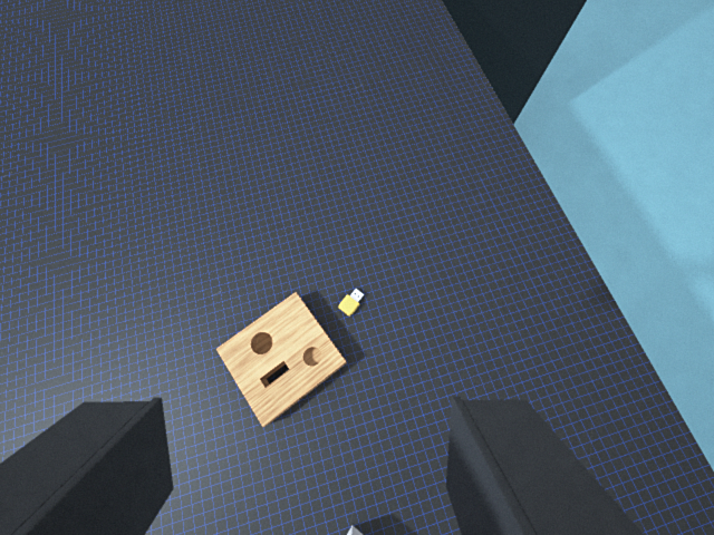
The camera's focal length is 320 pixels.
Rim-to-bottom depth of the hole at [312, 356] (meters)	0.01
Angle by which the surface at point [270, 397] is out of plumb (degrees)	90
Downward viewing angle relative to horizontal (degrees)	71
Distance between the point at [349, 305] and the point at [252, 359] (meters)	0.12
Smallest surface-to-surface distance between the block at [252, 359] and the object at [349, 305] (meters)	0.03
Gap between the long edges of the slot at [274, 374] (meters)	0.01
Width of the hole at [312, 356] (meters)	0.02
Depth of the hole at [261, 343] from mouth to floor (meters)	0.02
